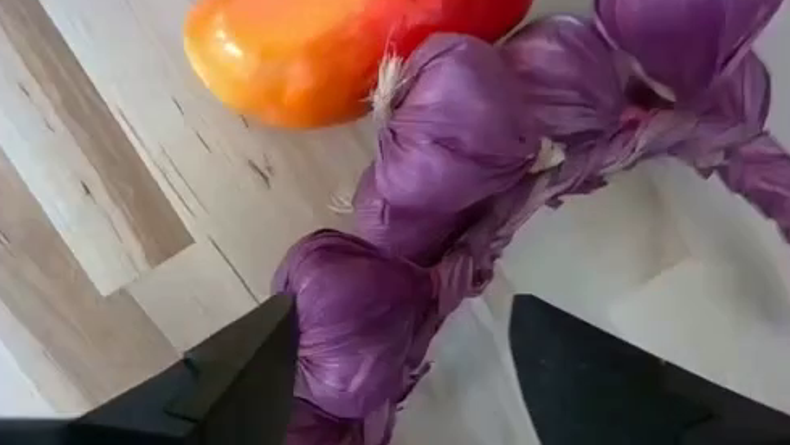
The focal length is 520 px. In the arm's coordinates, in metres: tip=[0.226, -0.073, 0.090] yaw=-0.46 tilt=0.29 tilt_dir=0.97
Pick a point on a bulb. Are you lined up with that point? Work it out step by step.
Bulb: pixel (350, 321)
Going straight down, the gripper lands at: (401, 293)
Offset right in the image ≈ -0.013 m
Offset up in the image ≈ -0.007 m
Image right, in the arm's axes = (cos(yaw), sin(yaw)) = (cos(-0.46), sin(-0.46)) = (0.896, -0.444)
Image up, in the arm's axes = (-sin(yaw), cos(yaw)) = (0.444, 0.896)
Move = offset right * image right + offset up * image up = -0.013 * (0.896, -0.444) + (-0.007) * (0.444, 0.896) = (-0.015, -0.001) m
New position = tip + move = (0.226, -0.073) + (-0.015, -0.001) = (0.211, -0.074) m
Distance to move = sqrt((-0.015)^2 + (-0.001)^2) = 0.015 m
Lined up (within 0.02 m)? 0.015 < 0.02, so yes
